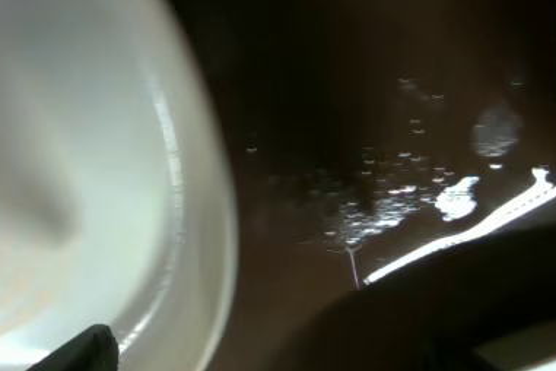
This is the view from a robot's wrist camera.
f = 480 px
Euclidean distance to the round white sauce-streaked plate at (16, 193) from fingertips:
7 cm
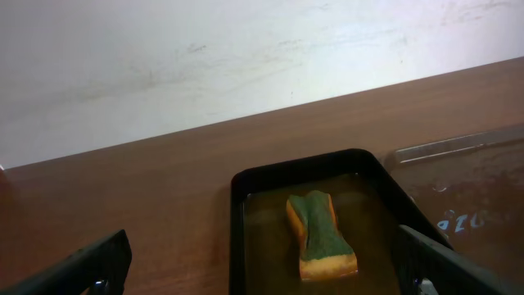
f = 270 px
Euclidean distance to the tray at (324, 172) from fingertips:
29 cm
